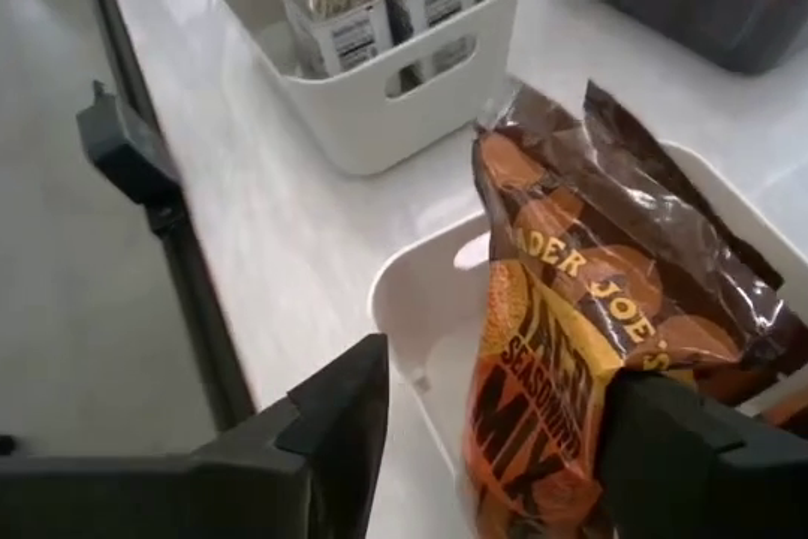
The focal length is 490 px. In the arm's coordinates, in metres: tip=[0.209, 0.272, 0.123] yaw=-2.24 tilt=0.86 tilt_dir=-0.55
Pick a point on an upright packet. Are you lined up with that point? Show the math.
Upright packet: pixel (549, 404)
Going straight down, the gripper lands at: (482, 354)
Error right in the picture ≈ 0.013 m
Error up in the picture ≈ -0.014 m
Picture right, in the arm's axes = (cos(yaw), sin(yaw)) = (cos(-2.24), sin(-2.24)) = (-0.620, -0.784)
Picture up, in the arm's axes = (-sin(yaw), cos(yaw)) = (0.784, -0.620)
Move = error right × picture right + error up × picture up = 0.013 × (-0.620, -0.784) + (-0.014) × (0.784, -0.620) = (-0.019, -0.002) m
Goal = tip + move = (0.209, 0.272) + (-0.019, -0.002) = (0.190, 0.270) m
Length of the move = √((-0.019)² + (-0.002)²) = 0.019 m
Lined up (within 0.02 m)? 0.019 < 0.02, so yes
